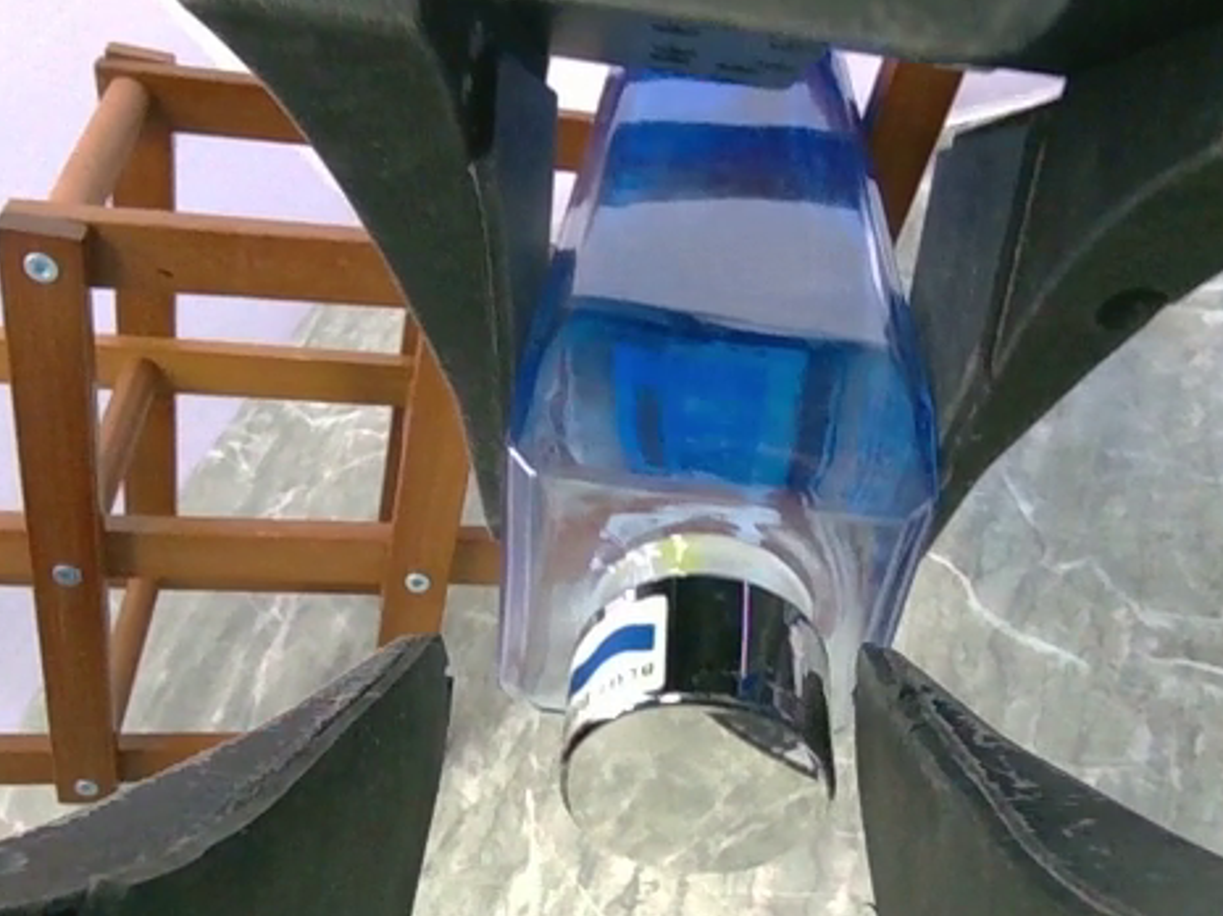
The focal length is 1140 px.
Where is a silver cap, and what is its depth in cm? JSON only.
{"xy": [695, 756], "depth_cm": 13.4}
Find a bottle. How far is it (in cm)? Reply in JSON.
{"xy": [719, 446], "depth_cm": 15.4}
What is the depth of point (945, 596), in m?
0.357
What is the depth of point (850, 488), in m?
0.155
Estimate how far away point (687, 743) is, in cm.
13.2
